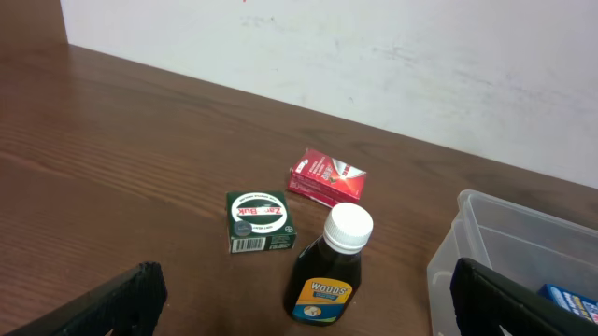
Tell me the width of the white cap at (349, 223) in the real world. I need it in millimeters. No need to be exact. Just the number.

28

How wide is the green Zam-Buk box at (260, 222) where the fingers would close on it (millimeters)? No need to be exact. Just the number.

61

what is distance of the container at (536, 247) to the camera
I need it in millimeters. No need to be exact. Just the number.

313

